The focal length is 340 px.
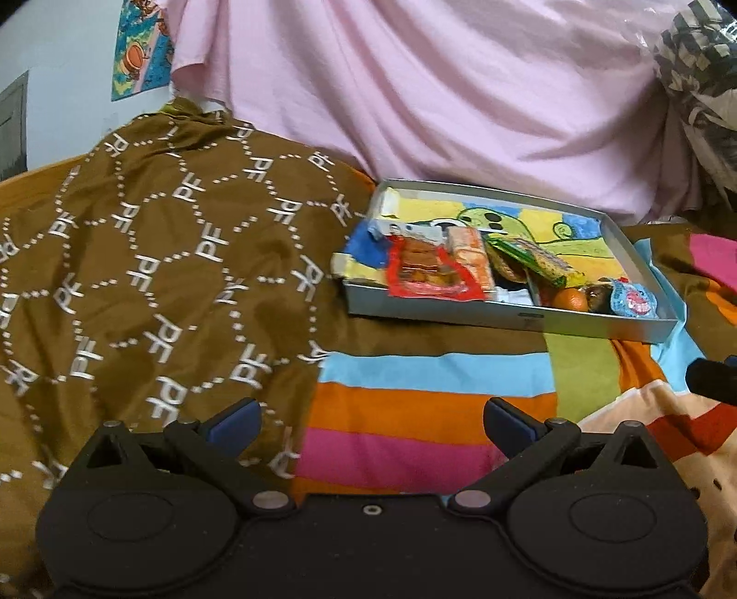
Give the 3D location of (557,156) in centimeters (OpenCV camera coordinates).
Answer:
(28.8, -25.1, 43.9)

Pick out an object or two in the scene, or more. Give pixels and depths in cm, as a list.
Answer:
- brown cloth (152, 258): 26.0 cm
- snack tray (507, 318): 29.1 cm

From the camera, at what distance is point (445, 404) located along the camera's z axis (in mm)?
255

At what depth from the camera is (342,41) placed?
390 mm

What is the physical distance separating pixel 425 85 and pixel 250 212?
33.3 cm

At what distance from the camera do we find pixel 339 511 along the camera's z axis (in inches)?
2.33

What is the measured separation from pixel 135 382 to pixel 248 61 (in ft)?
1.56

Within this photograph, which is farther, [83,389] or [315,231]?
[315,231]

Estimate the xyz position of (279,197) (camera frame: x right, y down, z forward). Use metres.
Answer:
(-0.089, -0.115, 0.307)

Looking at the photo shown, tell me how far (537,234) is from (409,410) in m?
0.33

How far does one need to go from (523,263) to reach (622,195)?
1.044 feet

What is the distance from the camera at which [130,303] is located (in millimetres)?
234

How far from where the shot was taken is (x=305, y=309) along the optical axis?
0.931 ft

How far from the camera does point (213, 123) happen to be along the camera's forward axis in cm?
37.9

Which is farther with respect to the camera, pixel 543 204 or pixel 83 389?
pixel 543 204

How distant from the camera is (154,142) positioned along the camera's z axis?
0.31m

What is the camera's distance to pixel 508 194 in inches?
17.89

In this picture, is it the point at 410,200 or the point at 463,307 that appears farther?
the point at 410,200
